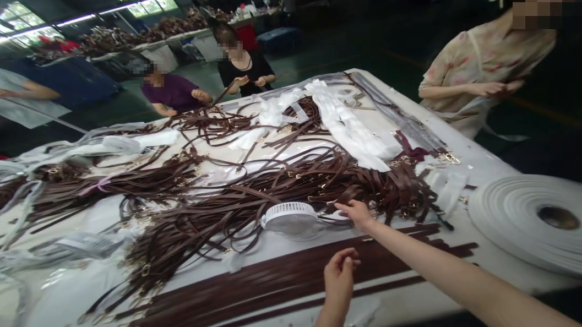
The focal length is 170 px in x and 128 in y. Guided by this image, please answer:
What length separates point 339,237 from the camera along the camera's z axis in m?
0.59

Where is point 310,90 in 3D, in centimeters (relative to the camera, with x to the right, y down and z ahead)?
(17.3, -79.4, 149.3)

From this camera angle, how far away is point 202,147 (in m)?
1.30

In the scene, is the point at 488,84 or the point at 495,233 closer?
the point at 495,233

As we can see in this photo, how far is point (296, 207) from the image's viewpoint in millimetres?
566

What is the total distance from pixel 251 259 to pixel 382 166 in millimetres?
694

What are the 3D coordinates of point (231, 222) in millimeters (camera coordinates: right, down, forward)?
(-254, 342, 759)

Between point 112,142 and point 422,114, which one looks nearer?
point 422,114

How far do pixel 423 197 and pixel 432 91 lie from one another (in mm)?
918

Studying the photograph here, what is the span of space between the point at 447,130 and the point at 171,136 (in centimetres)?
186.3

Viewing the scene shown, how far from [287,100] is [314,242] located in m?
1.27

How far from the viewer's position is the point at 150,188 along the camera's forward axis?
99.7cm

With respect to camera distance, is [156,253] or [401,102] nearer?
[156,253]

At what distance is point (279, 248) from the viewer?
2.065 ft

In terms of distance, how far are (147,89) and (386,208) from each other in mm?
2521

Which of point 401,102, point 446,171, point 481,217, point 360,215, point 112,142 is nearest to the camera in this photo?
point 360,215

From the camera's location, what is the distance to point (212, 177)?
1.02m

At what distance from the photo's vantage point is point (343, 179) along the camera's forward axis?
67.3 centimetres

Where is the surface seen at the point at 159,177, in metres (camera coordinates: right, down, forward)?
(-0.689, 0.106, 1.003)

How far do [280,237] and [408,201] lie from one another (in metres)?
0.50

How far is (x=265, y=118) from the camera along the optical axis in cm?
126.8

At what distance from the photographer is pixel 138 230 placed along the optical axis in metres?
0.86

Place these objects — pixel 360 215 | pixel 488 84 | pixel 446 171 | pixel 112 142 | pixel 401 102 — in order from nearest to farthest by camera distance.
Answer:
pixel 360 215, pixel 446 171, pixel 488 84, pixel 401 102, pixel 112 142
